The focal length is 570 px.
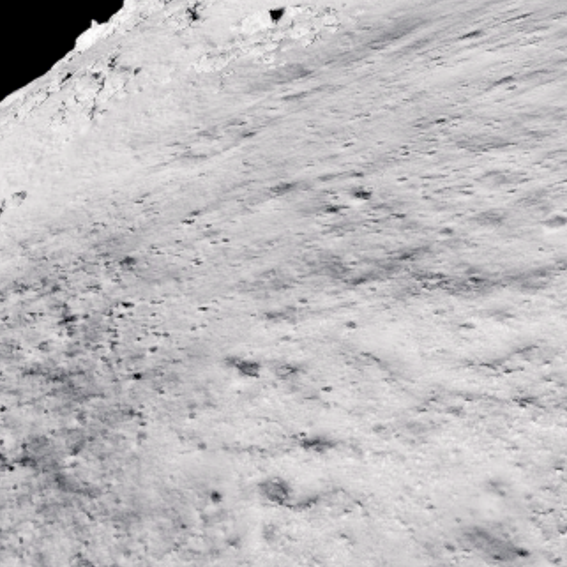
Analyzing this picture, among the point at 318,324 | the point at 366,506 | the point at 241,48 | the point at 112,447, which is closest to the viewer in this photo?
the point at 366,506

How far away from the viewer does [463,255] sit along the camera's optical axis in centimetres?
1253

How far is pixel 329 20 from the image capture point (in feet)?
112

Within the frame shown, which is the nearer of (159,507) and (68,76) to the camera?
(159,507)

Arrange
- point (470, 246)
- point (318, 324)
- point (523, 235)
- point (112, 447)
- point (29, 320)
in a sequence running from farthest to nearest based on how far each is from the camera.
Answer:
1. point (29, 320)
2. point (112, 447)
3. point (318, 324)
4. point (470, 246)
5. point (523, 235)

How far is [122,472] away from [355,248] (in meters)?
7.18

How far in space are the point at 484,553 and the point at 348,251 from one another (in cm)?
828

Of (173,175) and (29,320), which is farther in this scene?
(173,175)

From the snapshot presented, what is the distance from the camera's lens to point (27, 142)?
148 ft

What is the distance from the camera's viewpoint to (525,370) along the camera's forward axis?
9.70 meters

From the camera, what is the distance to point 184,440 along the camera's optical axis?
13451 mm

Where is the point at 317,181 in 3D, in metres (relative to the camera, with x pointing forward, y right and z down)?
(18.97, 1.17, -3.52)

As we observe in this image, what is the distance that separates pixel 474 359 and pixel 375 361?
7.10 ft

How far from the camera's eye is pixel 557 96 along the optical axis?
14.4 metres

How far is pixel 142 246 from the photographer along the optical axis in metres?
22.8

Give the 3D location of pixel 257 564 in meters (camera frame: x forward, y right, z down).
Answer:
(10.36, -0.29, 4.40)

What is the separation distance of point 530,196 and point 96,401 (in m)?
12.1

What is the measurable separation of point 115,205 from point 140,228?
5750 millimetres

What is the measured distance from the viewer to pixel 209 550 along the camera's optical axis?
11092mm

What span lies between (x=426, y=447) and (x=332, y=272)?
5.89 m

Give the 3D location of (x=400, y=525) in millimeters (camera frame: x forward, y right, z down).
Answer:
(9301, 1865, 3615)

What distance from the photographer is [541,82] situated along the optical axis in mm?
15334
